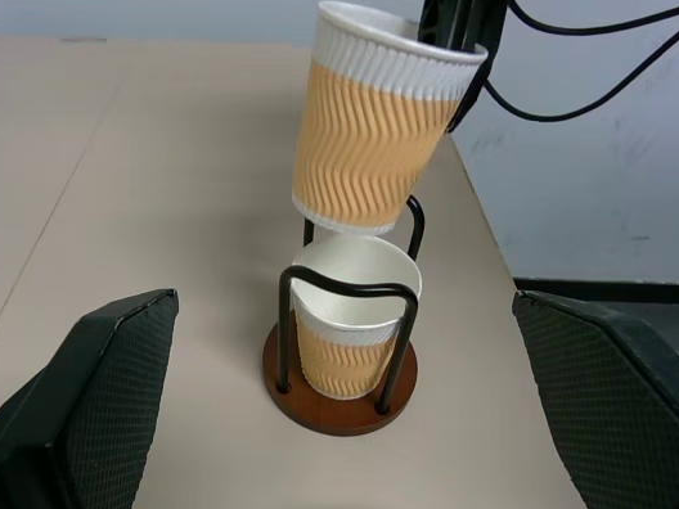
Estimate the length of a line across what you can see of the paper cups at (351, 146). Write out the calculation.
Physical size ≈ 11.2 cm
Edges: (319, 223), (406, 20)
Size in the image = √((406 − 319)² + (223 − 20)²) = 221 px
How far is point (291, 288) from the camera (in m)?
0.26
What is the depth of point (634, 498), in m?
0.07
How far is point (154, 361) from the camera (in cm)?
9.1
